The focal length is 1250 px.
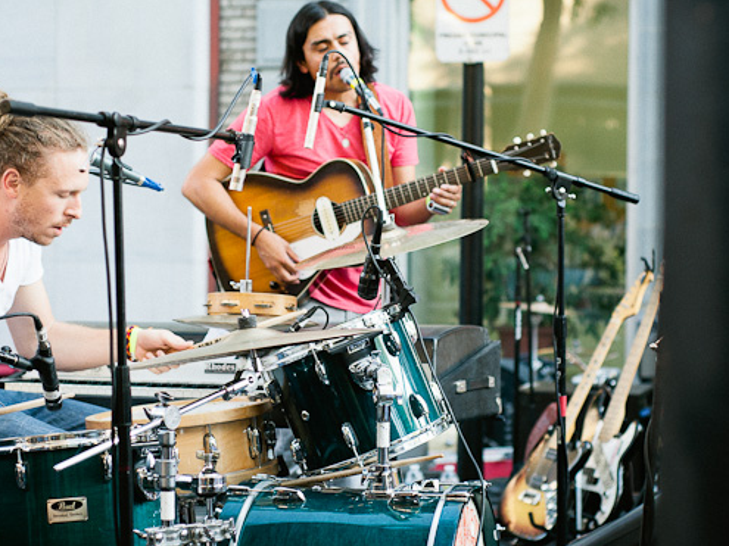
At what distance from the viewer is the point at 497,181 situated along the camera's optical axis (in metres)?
9.17

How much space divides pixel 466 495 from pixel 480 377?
1727mm

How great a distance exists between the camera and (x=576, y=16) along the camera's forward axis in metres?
8.75

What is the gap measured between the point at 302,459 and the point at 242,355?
427 mm

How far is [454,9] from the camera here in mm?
5776

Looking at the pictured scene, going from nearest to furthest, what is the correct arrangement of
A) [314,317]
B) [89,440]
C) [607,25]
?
1. [89,440]
2. [314,317]
3. [607,25]

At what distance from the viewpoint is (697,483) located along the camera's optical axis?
33.0 inches

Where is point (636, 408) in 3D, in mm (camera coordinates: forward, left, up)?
(6245, -1338, -666)

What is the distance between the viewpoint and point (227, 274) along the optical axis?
16.9ft

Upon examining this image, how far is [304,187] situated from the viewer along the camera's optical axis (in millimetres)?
5007

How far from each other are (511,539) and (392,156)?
2005 millimetres

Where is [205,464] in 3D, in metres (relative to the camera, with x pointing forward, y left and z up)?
(3.42, 0.44, -0.53)

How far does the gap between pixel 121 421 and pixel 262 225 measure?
2.35 metres

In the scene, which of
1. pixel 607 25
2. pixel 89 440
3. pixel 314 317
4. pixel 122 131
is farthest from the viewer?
pixel 607 25

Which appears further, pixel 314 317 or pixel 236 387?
pixel 314 317

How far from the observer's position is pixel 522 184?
906 centimetres

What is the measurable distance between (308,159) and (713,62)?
4.26m

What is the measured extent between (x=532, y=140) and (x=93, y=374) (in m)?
1.78

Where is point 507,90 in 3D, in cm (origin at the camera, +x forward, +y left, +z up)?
(894, -102, 130)

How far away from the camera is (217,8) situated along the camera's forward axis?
8.81 m

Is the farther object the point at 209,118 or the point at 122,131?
the point at 209,118

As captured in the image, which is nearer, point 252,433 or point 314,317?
point 252,433

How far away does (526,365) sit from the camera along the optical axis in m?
8.26
